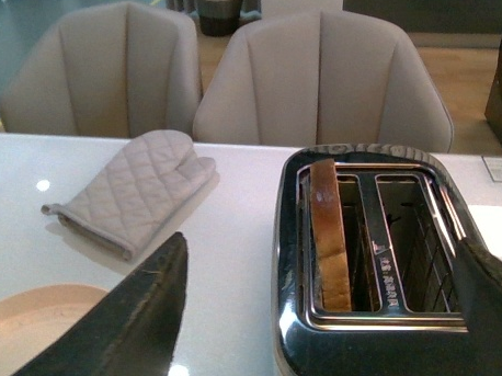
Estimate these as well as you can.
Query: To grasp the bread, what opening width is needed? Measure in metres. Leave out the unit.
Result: 0.021
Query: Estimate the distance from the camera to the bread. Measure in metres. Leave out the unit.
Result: 0.336
